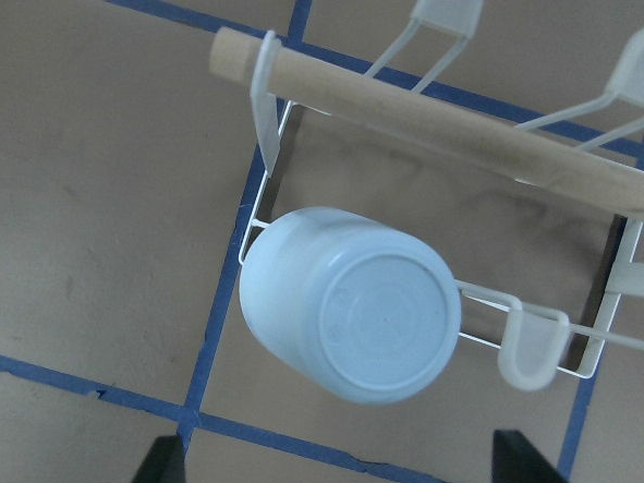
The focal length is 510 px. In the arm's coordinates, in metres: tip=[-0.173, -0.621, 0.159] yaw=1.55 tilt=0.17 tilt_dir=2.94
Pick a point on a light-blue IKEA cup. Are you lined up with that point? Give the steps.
Light-blue IKEA cup: at (347, 297)
Spot straight below the gripper: (310, 367)
Gap right in the image ~ 0.005 m
Gap up in the image ~ 0.046 m
Image right, in the arm's axes = (cos(yaw), sin(yaw)) = (cos(1.55), sin(1.55)) = (0.021, 1.000)
Image up, in the arm's axes = (-sin(yaw), cos(yaw)) = (-1.000, 0.021)
Move = gap right * image right + gap up * image up = 0.005 * (0.021, 1.000) + 0.046 * (-1.000, 0.021) = (-0.046, 0.006) m
New position = tip + move = (-0.173, -0.621) + (-0.046, 0.006) = (-0.219, -0.615) m
Length of the move = sqrt((-0.046)**2 + 0.006**2) = 0.046 m
Lined up (within 0.02 m)? 0.046 >= 0.02, so no
